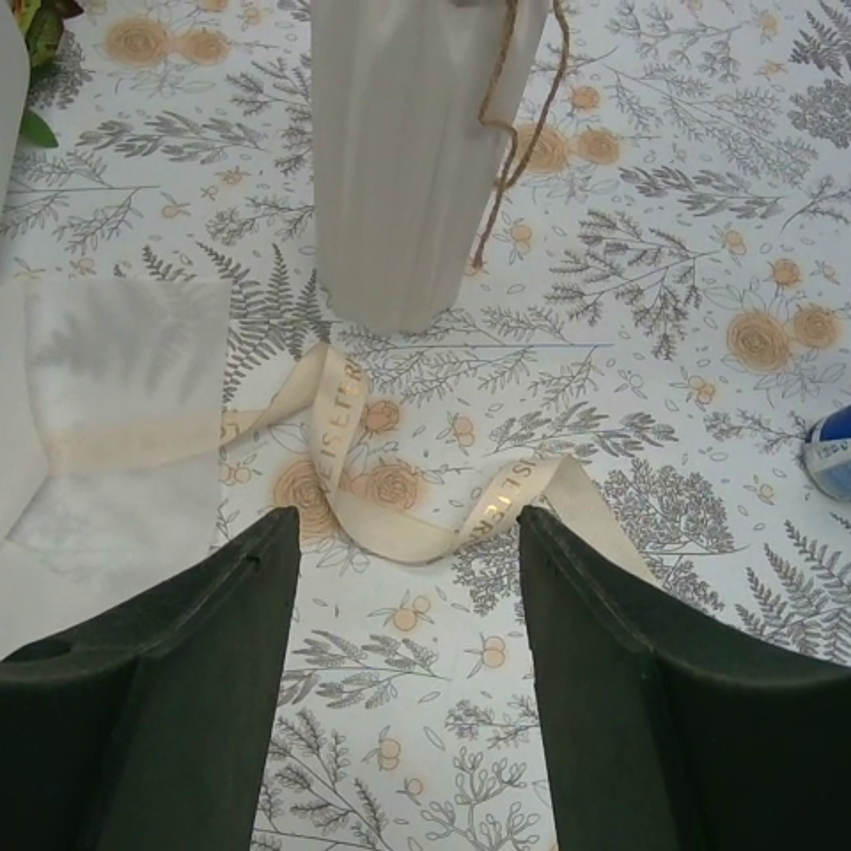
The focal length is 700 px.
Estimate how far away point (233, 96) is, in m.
0.43
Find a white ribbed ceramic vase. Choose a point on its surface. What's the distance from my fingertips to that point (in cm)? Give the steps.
Where the fingertips would meet: at (407, 523), depth ≈ 14.9 cm
White ribbed ceramic vase: at (406, 160), depth ≈ 25.2 cm
Forward = object depth - fingertip depth = 25.2 - 14.9 = 10.3 cm
Right of the fingertips ≈ -0.1 cm
Down from the fingertips ≈ -11.8 cm
Total distance = √(forward² + right² + down²) = √(10.3² + (-0.1)² + (-11.8)²) = 15.7 cm
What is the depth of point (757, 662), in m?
0.07
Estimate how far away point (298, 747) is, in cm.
32.3
